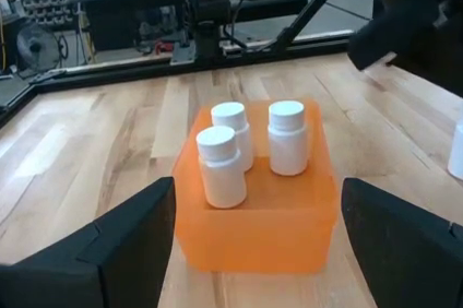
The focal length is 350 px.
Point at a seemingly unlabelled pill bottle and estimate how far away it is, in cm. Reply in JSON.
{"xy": [286, 127], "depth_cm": 35.8}
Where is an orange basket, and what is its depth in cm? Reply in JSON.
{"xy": [266, 236], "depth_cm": 25.1}
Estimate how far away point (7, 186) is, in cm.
42.3
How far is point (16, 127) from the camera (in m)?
0.578
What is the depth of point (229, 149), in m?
0.314
